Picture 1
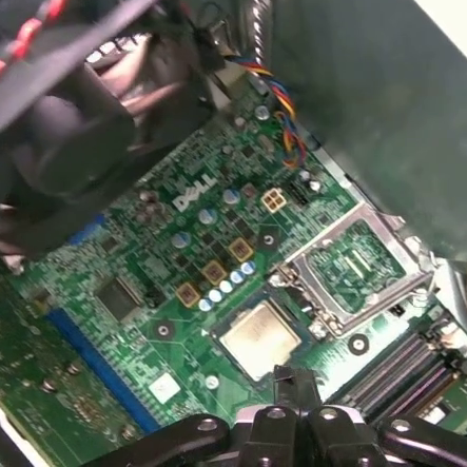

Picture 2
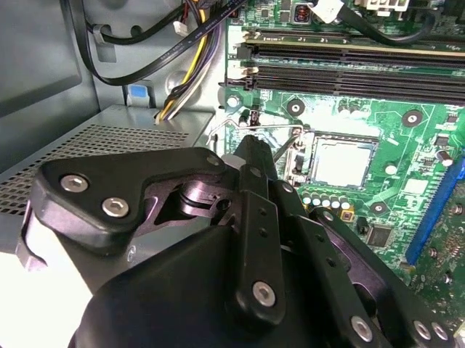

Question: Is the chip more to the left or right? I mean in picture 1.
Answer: left

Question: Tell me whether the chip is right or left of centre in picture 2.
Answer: right

